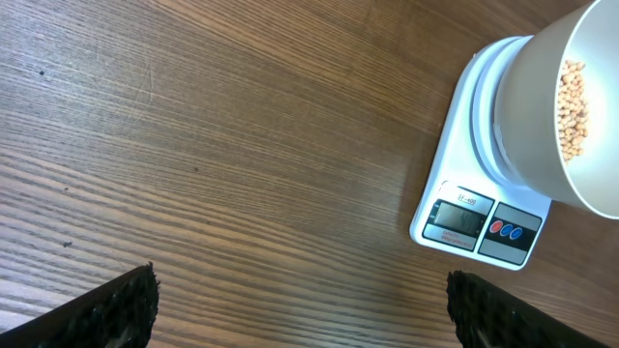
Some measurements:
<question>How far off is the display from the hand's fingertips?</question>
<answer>9.2 inches</answer>
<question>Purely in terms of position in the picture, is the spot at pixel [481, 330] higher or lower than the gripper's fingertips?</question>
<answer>lower</answer>
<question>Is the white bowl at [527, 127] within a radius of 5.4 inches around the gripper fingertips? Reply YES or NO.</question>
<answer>NO</answer>
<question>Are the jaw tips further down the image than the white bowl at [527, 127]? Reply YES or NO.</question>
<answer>YES</answer>
